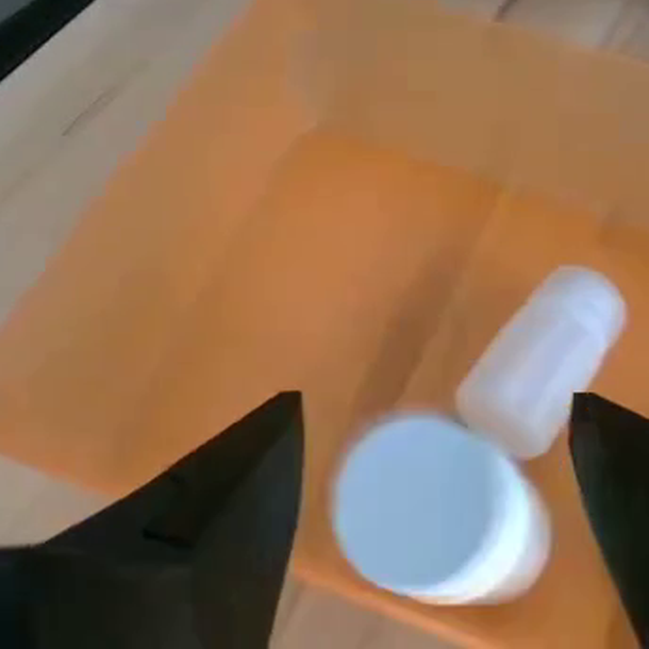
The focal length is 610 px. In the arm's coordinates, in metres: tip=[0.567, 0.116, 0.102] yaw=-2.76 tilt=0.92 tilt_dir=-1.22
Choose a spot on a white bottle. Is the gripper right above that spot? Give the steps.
White bottle: pixel (438, 508)
Spot straight below the gripper: (430, 460)
Offset right in the picture ≈ 0.002 m
Offset up in the picture ≈ -0.009 m
Picture right, in the arm's axes = (cos(yaw), sin(yaw)) = (cos(-2.76), sin(-2.76)) = (-0.928, -0.372)
Picture up, in the arm's axes = (-sin(yaw), cos(yaw)) = (0.372, -0.928)
Move = offset right · picture right + offset up · picture up = 0.002 · (-0.928, -0.372) + (-0.009) · (0.372, -0.928) = (-0.005, 0.008) m
Goal = tip + move = (0.567, 0.116) + (-0.005, 0.008) = (0.562, 0.124) m
Distance to move = √((-0.005)² + 0.008²) = 0.009 m
Lined up (within 0.02 m)? 0.009 < 0.02, so yes
